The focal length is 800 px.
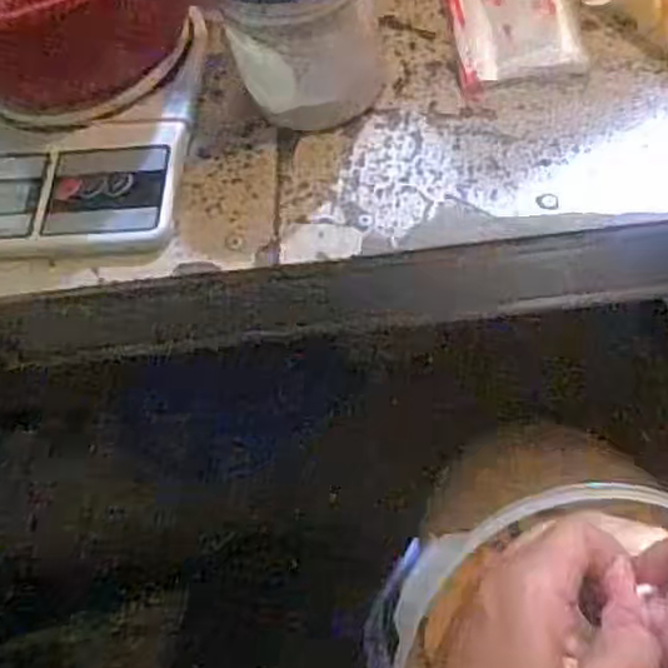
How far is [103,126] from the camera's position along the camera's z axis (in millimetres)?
477

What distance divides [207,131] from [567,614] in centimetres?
33.3

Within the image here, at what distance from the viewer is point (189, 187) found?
1.554ft

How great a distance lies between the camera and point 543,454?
2.586 feet

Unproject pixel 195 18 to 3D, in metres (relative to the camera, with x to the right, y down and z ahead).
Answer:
(-0.092, -0.211, 0.510)

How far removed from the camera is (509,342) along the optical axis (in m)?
0.778

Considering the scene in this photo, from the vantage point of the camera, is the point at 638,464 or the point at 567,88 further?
the point at 638,464

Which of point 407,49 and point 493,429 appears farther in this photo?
point 493,429

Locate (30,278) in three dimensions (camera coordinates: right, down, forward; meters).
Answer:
(-0.164, -0.035, 0.454)

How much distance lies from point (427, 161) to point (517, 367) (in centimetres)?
37.1

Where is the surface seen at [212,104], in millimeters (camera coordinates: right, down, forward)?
(-79, -151, 508)

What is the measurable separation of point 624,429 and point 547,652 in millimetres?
494

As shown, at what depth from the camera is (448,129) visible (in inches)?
18.23

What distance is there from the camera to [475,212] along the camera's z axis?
17.03 inches

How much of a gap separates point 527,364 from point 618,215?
37.4cm

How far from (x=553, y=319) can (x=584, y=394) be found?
3.04 inches

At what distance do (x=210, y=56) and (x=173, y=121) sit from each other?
8.0 cm

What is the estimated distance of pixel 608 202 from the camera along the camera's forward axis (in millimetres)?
420

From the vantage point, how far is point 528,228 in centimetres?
42.6

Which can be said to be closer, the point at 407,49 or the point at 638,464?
the point at 407,49

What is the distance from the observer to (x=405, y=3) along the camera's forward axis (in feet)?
1.690
